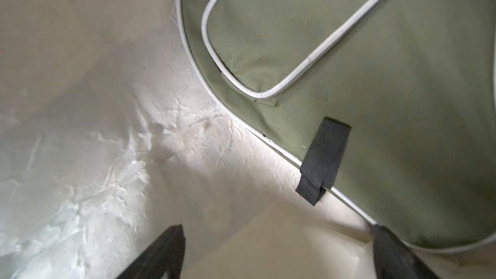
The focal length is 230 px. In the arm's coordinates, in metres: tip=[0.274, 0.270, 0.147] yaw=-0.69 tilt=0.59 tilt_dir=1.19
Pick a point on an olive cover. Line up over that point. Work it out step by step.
Olive cover: pixel (388, 85)
Going straight down, the gripper lands at: (307, 185)
Offset right in the image ≈ 0.060 m
Offset up in the image ≈ 0.073 m
Image right, in the arm's axes = (cos(yaw), sin(yaw)) = (cos(-0.69), sin(-0.69)) = (0.771, -0.637)
Image up, in the arm's axes = (-sin(yaw), cos(yaw)) = (0.637, 0.771)
Move = offset right × image right + offset up × image up = 0.060 × (0.771, -0.637) + 0.073 × (0.637, 0.771) = (0.093, 0.018) m
Target = tip + move = (0.274, 0.270) + (0.093, 0.018) = (0.367, 0.288) m
Length of the move = √(0.093² + 0.018²) = 0.095 m
Lined up already (within 0.02 m)? 0.095 ≥ 0.02, so no
